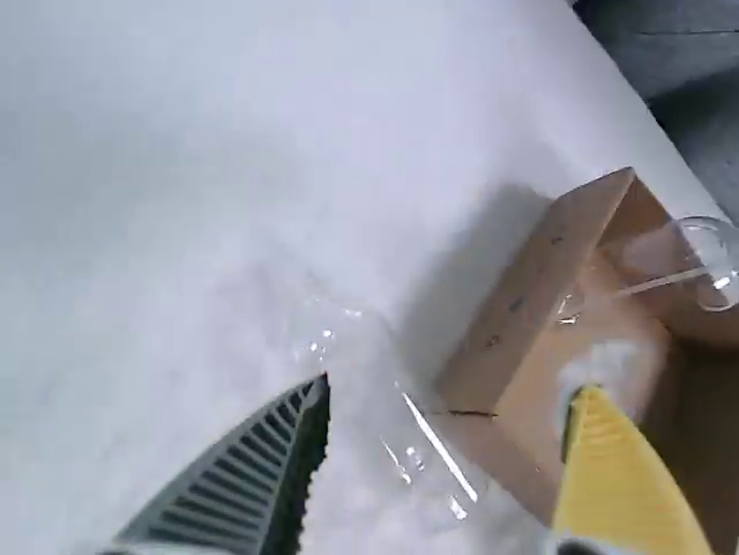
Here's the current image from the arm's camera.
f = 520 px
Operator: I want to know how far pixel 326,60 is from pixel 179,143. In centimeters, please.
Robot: approx 9.1 centimetres
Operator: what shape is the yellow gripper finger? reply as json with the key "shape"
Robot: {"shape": "pointed, roughly triangular"}
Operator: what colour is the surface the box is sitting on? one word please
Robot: white
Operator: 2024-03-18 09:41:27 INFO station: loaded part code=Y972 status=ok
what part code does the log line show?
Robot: part code Y972
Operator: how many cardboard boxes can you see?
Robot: there is one cardboard box.
